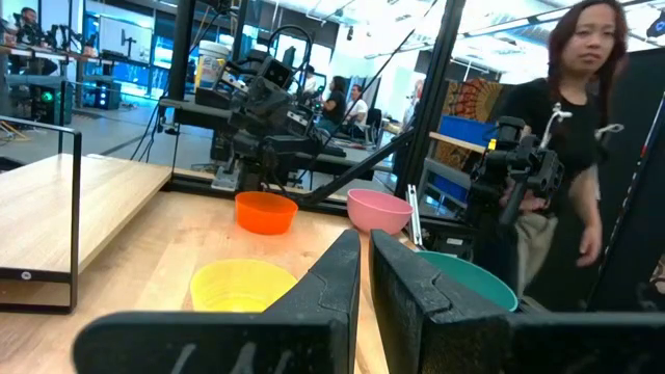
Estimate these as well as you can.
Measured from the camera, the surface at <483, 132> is 176.5 centimeters away.
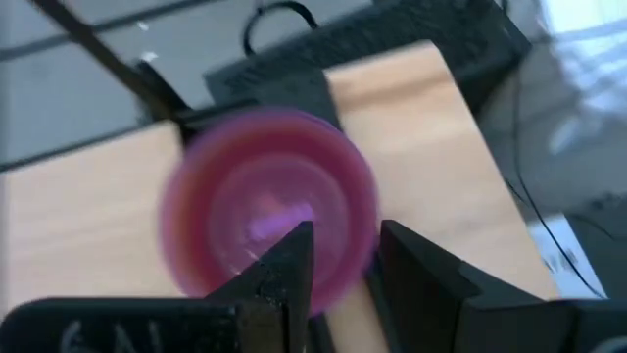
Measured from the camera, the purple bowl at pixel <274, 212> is 20.5 centimeters away.
